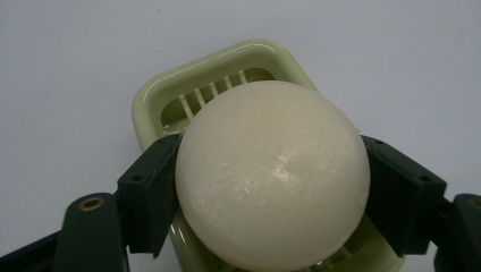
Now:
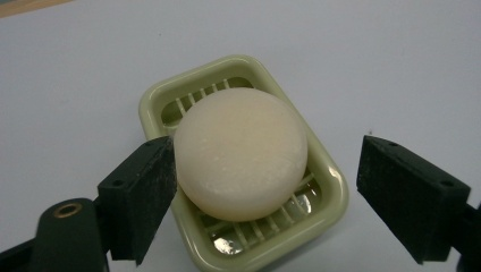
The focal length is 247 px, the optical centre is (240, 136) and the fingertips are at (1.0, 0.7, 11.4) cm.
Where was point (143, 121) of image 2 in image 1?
[136, 123]
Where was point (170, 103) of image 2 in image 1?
[172, 101]
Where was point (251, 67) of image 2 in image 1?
[273, 55]
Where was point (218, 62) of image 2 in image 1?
[232, 50]
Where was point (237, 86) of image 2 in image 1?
[257, 79]
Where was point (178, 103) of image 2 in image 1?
[182, 101]
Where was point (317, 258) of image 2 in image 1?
out of view
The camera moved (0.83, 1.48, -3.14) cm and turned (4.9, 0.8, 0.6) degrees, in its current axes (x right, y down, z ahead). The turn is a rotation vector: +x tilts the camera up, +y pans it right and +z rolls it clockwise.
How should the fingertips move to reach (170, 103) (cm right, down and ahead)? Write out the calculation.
Same point in image 1: (172, 101)
Lens distortion: small
Corrected for the turn = (172, 101) rotated by (-4.9, -0.8, -0.6) degrees = (169, 123)
Shift in y = 123 - 103 = 20 px
Pixels from centre = 123 - 136 = -13 px
Depth = (focal length * move down - pixels from centre * move ahead) / shift = (247 * 1.48 - (-13) * (-3.14)) / 20 = (365.56 - 40.82) / 20 = 324.74 / 20 = 16.2 cm
Right of the camera = (x - centre x) * depth / focal length = (170 - 240) * 16.2 / 247 = -4.6 cm
Down from the camera = (y - centre y) * depth / focal length = (103 - 136) * 16.2 / 247 = -2.2 cm
Offset = (right, down, depth) - fingertips = (-4.6, -2.2, 16.2) - (1.0, 0.7, 11.4) = (-5.6, -2.9, 4.8) cm
Between the fingers? no
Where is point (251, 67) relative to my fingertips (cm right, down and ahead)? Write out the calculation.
Same point in image 1: (273, 55)
Lens distortion: small
Corrected for the turn = (273, 55) rotated by (-4.9, -0.8, -0.6) degrees = (268, 78)
Shift in x = 268 - 251 = 17 px
Pixels from centre = 268 - 240 = 28 px
Depth = (focal length * move right - pixels from centre * move ahead) / shift = (247 * 0.83 - 28 * (-3.14)) / 17 = (205.01 - (-87.92)) / 17 = 292.93 / 17 = 17.2 cm
Right of the camera = (x - centre x) * depth / focal length = (251 - 240) * 17.2 / 247 = 0.8 cm
Down from the camera = (y - centre y) * depth / focal length = (67 - 136) * 17.2 / 247 = -4.8 cm
Offset = (right, down, depth) - fingertips = (0.8, -4.8, 17.2) - (1.0, 0.7, 11.4) = (-0.2, -5.5, 5.8) cm
Between the fingers? no
